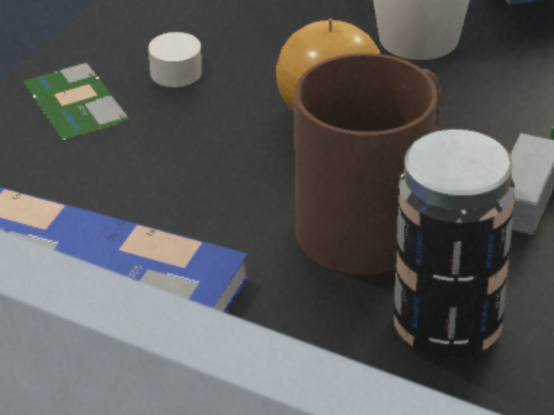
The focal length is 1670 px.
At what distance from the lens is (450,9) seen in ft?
4.16

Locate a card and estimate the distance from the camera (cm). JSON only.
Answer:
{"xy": [76, 101], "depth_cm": 126.1}

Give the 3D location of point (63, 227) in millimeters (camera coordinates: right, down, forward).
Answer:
(-143, 14, 1113)

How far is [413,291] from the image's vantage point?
3.339 ft

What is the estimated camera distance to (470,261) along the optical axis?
0.99m

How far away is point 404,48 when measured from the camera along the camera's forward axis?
129.5cm

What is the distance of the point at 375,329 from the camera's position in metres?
1.06

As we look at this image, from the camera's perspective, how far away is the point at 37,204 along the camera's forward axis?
1.13 meters

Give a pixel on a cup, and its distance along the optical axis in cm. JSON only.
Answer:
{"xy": [422, 0], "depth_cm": 125.5}

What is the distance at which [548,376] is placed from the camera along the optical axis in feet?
3.39

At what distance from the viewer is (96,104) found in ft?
4.13
